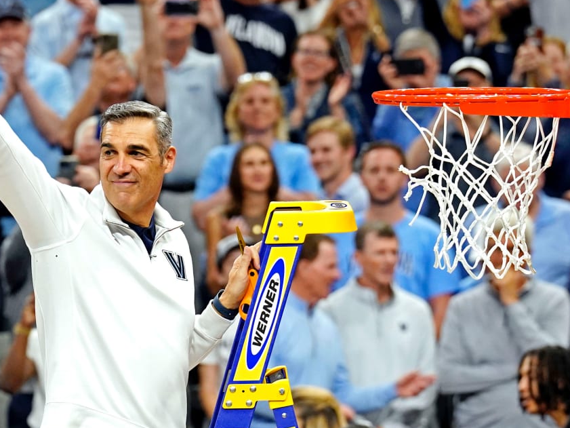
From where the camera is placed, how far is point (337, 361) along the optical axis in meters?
17.6

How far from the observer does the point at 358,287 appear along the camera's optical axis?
18.1 meters

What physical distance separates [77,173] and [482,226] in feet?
23.9

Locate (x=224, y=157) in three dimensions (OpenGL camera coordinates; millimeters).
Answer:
(-480, 448, -18933)

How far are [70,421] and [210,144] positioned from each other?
36.0 ft

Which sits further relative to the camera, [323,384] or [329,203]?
[323,384]

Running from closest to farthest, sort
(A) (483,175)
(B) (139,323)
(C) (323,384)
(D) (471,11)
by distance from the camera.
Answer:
(B) (139,323) → (A) (483,175) → (C) (323,384) → (D) (471,11)

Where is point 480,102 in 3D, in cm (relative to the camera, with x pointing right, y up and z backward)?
(83, 47, -1028)

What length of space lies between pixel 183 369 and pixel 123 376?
430 millimetres

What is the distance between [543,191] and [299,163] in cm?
212

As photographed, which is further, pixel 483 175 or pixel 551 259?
pixel 551 259

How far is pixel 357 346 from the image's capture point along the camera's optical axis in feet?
58.5

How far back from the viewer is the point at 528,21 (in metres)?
21.5

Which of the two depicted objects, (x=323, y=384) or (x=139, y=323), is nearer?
(x=139, y=323)

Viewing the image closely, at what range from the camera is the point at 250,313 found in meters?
9.47

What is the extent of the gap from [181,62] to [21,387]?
3.65 meters

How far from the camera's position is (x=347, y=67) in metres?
20.5

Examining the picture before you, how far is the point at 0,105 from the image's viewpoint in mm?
19087

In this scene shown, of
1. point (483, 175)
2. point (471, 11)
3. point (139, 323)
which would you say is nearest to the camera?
point (139, 323)

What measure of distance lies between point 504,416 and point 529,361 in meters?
0.51

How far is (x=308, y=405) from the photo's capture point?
669 inches

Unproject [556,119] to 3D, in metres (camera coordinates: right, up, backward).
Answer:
(1.21, 0.42, -10.80)

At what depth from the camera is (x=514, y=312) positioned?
1778 cm
